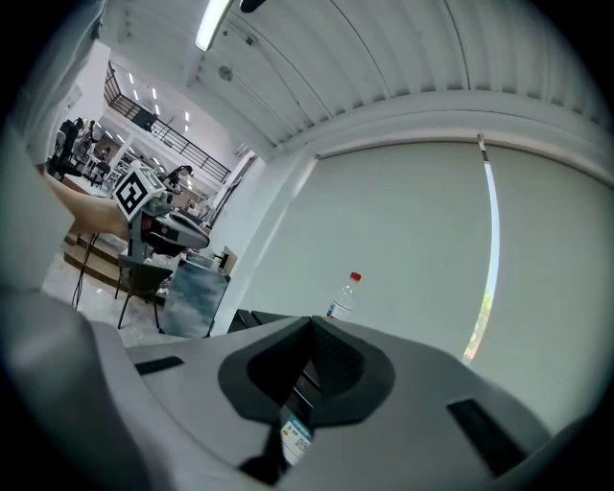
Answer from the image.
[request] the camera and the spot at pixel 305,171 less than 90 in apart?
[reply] Yes
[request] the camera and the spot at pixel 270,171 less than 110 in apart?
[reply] Yes
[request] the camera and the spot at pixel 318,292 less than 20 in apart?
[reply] No
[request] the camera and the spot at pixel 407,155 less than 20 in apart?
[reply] No
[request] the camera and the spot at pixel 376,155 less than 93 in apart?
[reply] Yes
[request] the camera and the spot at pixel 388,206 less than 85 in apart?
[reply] Yes
